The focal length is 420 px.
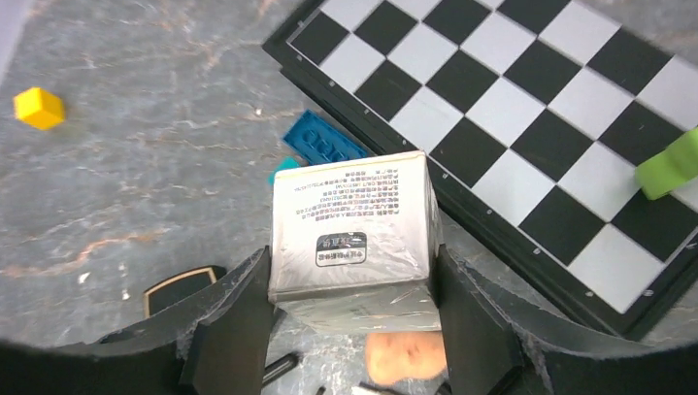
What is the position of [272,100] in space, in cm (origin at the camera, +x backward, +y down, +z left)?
(-35.8, -8.1, 6.4)

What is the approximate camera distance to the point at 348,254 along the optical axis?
0.428 ft

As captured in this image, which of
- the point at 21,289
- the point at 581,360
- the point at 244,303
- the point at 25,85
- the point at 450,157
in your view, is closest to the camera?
the point at 581,360

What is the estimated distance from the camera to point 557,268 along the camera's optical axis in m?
0.23

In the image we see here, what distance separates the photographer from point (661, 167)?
20.0 centimetres

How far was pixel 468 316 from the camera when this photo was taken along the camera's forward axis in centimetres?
9.8

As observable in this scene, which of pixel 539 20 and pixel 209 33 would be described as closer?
pixel 539 20

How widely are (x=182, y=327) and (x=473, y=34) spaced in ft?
0.90

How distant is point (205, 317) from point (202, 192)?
0.933 feet

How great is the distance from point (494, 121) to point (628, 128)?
7.7cm

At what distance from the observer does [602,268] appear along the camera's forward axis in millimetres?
229

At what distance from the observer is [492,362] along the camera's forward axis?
0.265 ft

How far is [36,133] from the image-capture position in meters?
0.42

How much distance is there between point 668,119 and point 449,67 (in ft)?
0.44

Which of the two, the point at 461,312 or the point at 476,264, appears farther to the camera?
the point at 476,264

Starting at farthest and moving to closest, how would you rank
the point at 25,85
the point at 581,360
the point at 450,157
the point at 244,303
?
the point at 25,85, the point at 450,157, the point at 244,303, the point at 581,360

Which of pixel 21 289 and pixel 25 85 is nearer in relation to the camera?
pixel 21 289

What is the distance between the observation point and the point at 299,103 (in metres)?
0.35

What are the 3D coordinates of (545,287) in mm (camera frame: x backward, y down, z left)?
(-237, 52, -113)

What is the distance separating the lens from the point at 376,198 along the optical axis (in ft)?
0.45

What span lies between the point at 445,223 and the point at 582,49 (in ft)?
0.47

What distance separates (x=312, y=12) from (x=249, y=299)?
0.906ft

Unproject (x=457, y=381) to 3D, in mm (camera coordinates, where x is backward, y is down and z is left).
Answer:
(-109, 49, -29)
